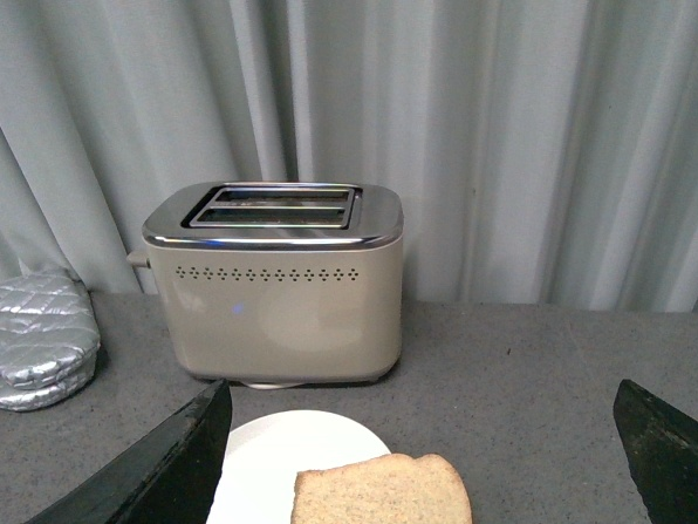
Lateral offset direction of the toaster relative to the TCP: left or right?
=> Left
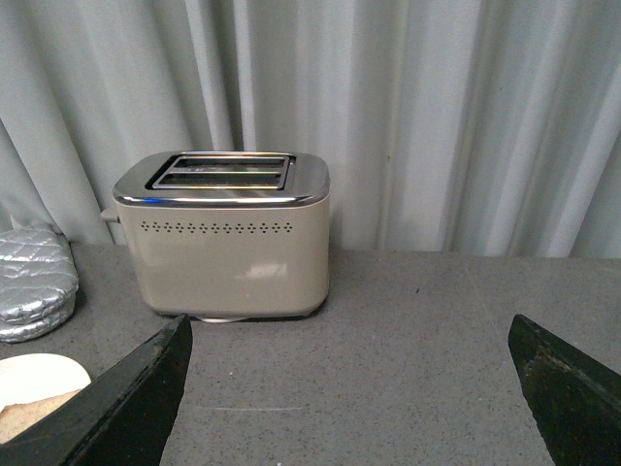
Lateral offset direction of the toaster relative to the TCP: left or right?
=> Left
